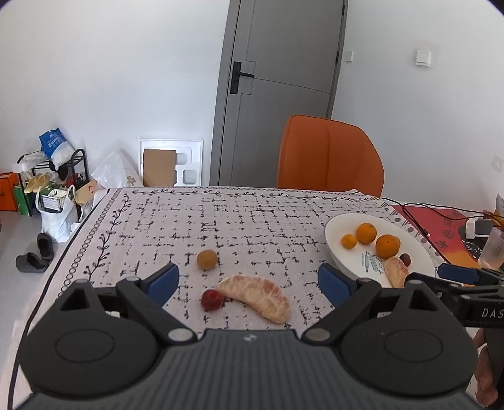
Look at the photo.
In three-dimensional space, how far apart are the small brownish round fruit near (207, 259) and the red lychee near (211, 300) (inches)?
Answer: 2.5 in.
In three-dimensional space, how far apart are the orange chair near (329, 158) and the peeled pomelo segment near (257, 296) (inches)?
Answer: 28.3 in.
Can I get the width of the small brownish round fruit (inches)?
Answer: 1.1 in.
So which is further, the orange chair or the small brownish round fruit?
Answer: The orange chair.
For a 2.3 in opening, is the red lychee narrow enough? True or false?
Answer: True.
